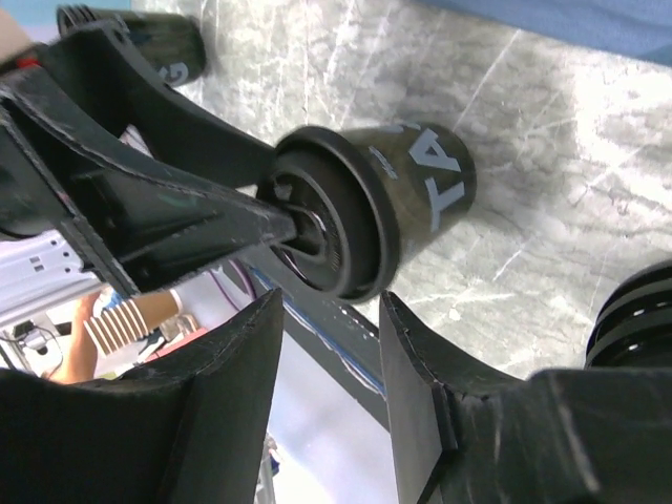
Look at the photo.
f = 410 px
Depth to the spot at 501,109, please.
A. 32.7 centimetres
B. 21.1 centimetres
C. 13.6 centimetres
B
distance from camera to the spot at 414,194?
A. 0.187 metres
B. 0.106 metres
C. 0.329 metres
A
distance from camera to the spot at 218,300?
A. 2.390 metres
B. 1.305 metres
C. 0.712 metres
C
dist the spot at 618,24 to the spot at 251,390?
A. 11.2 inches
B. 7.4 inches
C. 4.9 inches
B
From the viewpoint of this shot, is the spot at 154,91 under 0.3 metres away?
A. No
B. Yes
B
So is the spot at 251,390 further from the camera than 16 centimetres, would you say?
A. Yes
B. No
B
